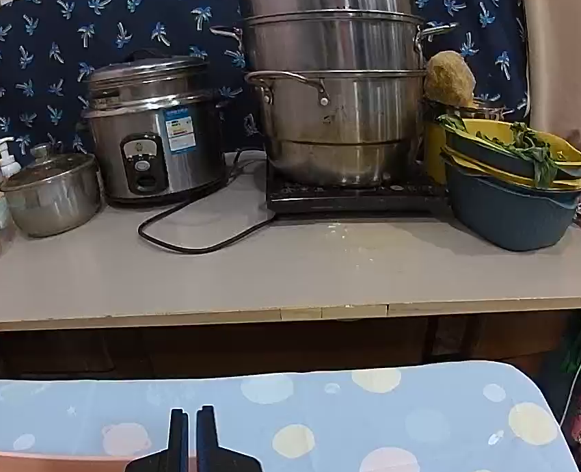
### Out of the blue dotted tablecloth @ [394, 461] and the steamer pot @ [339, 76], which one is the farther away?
The steamer pot is the farther one.

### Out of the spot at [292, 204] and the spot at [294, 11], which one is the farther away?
The spot at [292, 204] is the farther one.

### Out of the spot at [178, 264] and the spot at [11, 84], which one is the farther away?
The spot at [11, 84] is the farther one.

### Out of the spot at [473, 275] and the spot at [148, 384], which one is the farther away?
The spot at [473, 275] is the farther one.

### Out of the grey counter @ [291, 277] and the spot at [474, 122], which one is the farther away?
The spot at [474, 122] is the farther one.

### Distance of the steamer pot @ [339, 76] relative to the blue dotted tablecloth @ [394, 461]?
approx 457 mm

